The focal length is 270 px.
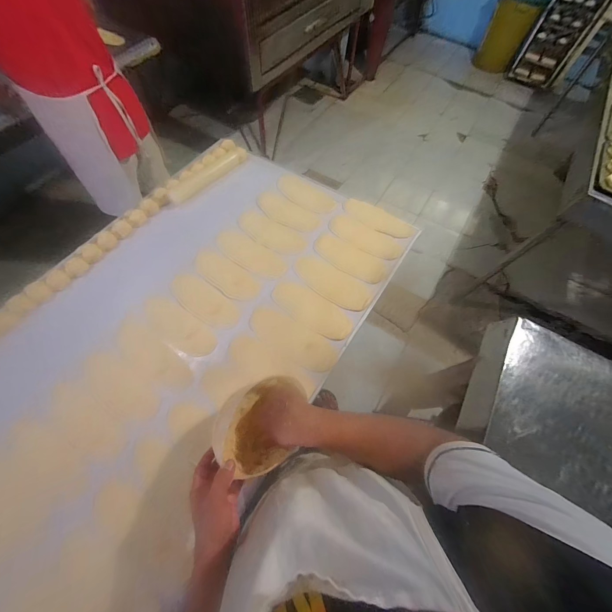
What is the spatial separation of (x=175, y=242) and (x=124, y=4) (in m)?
1.984

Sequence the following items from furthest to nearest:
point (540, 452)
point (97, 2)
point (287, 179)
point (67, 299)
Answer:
point (97, 2) > point (287, 179) > point (67, 299) > point (540, 452)

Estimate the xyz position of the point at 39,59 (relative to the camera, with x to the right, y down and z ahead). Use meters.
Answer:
(-0.832, -0.772, 0.851)

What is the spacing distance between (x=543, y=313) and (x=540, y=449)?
1.721 m

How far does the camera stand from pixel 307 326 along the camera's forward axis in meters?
0.707

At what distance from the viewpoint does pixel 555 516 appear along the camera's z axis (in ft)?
0.702

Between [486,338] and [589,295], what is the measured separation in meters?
1.337

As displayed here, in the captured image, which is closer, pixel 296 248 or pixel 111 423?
pixel 111 423

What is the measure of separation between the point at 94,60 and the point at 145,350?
102.0 centimetres

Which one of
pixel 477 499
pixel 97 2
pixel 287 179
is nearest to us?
pixel 477 499

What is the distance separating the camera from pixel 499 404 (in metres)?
0.629

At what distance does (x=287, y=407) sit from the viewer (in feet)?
1.461

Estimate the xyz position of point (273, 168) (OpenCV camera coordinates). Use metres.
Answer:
(-0.111, -0.473, 0.934)

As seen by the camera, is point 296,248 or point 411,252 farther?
point 411,252

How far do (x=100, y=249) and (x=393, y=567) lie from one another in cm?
94.1

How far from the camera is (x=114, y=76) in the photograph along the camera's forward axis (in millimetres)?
963

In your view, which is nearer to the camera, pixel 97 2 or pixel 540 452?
pixel 540 452

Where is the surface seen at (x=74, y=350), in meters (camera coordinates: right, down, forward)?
(-0.648, 0.122, 0.763)

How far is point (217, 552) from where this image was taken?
0.364 m

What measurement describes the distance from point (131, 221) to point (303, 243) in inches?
20.63

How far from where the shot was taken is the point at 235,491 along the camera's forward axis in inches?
18.05

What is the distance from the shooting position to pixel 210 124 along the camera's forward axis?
222.6 centimetres

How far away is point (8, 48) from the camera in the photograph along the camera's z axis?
0.802m
